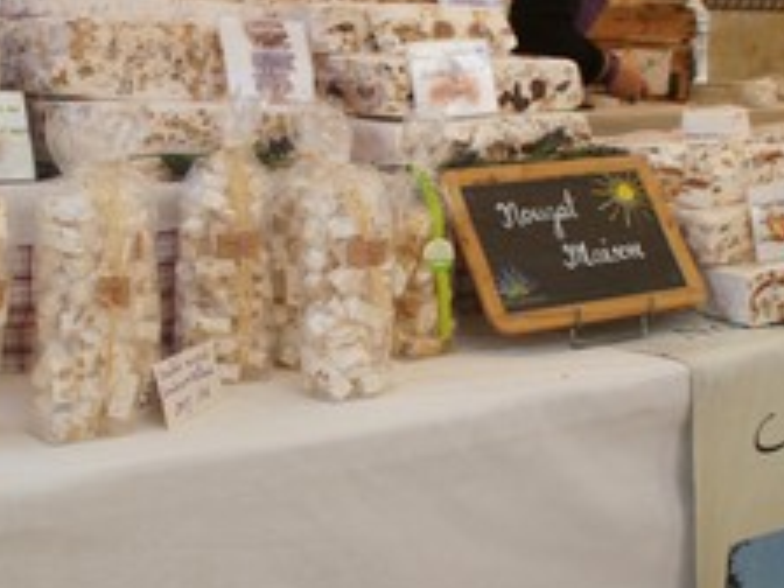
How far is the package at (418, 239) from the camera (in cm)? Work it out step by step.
Opposite edges: (418, 118), (428, 355)
True size ≈ 25.4 cm
Size in pixels = √((428 − 418)² + (355 − 118)²) = 237 px
Focal length ≈ 1200 px
Distance = focal length × true size ÷ size in pixels = 1200 × 25.4 ÷ 237 = 128.6 cm
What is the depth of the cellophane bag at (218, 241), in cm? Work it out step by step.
Opposite edges: (227, 102), (230, 382)
True size ≈ 30.1 cm
Size in pixels = √((230 − 227)² + (382 − 102)²) = 280 px
Distance = focal length × true size ÷ size in pixels = 1200 × 30.1 ÷ 280 = 129.0 cm
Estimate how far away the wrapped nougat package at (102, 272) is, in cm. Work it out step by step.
Opposite edges: (102, 105), (92, 439)
True size ≈ 28.4 cm
Size in pixels = √((102 − 92)² + (439 − 105)²) = 334 px
Distance = focal length × true size ÷ size in pixels = 1200 × 28.4 ÷ 334 = 102.0 cm
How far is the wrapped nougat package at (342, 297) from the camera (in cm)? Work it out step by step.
Opposite edges: (342, 163), (342, 400)
True size ≈ 23.9 cm
Size in pixels = 400 − 163 = 237 px
Distance = focal length × true size ÷ size in pixels = 1200 × 23.9 ÷ 237 = 121.0 cm
